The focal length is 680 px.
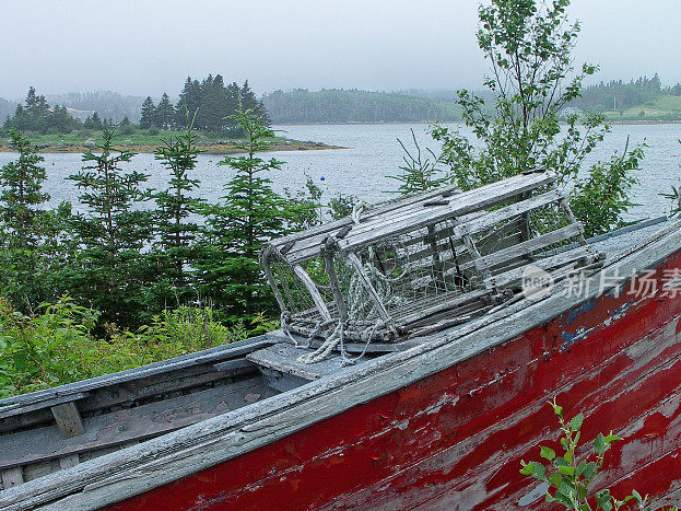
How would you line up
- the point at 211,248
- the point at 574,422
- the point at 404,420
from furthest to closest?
the point at 211,248
the point at 404,420
the point at 574,422

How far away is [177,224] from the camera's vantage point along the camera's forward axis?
10.8 meters

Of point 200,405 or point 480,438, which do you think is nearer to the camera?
point 480,438

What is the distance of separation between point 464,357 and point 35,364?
466 cm

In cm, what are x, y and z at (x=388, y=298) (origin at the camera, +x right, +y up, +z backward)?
(33, -30, -473)

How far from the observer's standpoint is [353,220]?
454 centimetres

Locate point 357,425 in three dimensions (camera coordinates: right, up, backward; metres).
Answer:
(0.08, -0.73, -2.92)

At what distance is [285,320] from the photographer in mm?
5002

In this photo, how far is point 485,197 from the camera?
4.28 m

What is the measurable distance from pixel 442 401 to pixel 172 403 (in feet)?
7.72

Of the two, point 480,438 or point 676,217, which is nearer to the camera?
point 480,438

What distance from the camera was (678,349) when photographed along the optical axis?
12.8 ft

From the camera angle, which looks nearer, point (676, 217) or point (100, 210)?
point (676, 217)

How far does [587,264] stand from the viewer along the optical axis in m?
4.23

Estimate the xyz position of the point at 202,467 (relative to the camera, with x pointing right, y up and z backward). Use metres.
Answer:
(-0.52, -0.81, -2.57)

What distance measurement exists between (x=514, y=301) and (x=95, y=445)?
2.70 metres

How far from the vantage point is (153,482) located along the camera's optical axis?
97.2 inches

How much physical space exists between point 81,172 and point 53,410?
815cm

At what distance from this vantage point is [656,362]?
3.80 m

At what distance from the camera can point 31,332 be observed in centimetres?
674

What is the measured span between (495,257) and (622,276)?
0.83 metres

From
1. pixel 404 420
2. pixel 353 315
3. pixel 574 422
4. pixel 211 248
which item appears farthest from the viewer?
pixel 211 248

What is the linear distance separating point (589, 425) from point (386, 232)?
1493 mm
